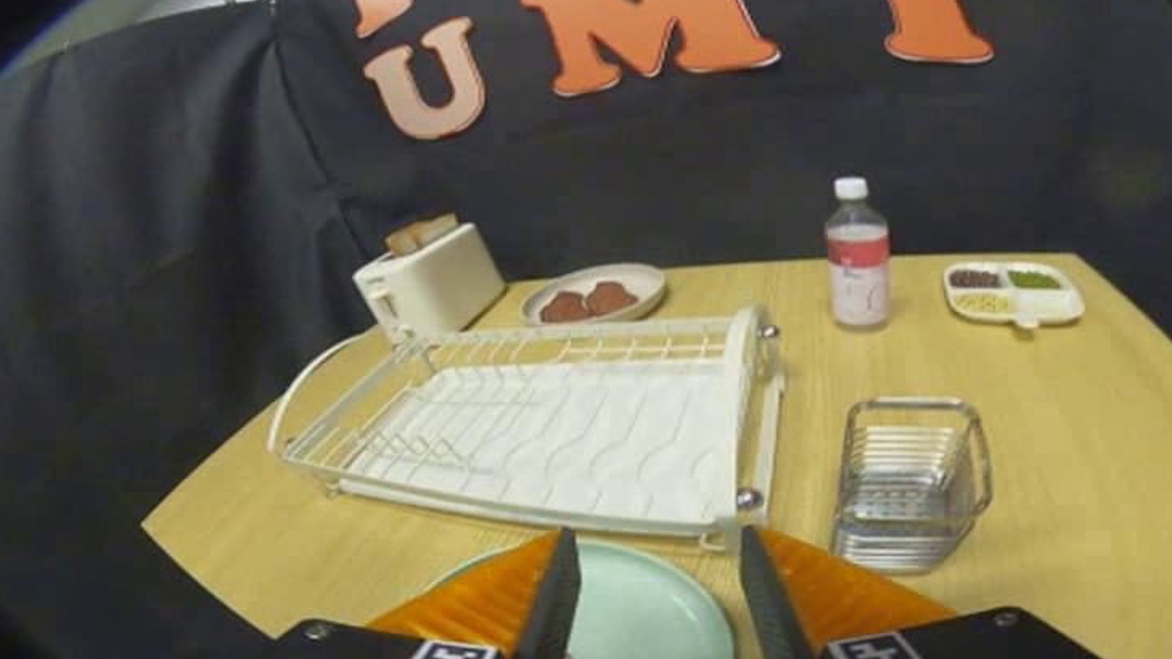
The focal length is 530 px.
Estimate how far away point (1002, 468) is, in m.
0.302
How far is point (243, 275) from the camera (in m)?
0.803
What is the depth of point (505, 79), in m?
0.629
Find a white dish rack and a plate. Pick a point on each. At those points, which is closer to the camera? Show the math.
White dish rack: at (561, 423), depth ~ 46.5 cm
Plate: at (640, 278), depth ~ 70.1 cm
Comparison: 46.5 < 70.1
Closer: white dish rack
